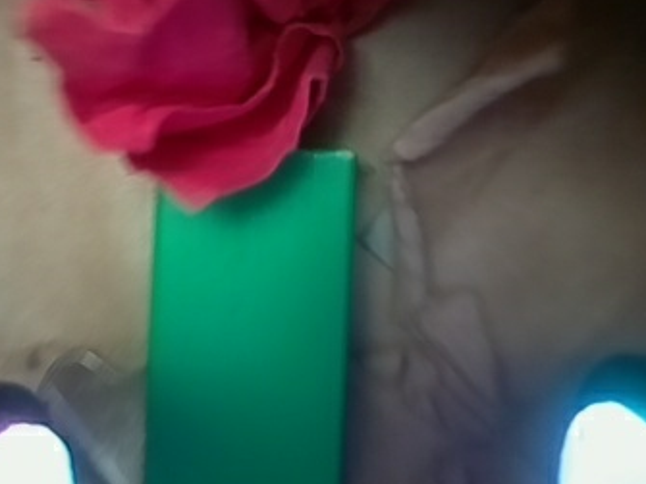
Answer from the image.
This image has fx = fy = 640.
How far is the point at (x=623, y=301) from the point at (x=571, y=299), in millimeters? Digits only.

8

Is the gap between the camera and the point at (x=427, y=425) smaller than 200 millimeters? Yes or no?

yes

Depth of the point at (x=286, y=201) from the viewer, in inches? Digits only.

3.6

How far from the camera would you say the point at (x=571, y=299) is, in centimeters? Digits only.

10.5

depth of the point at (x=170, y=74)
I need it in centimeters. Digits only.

7.6

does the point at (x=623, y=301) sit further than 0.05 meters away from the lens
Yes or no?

yes

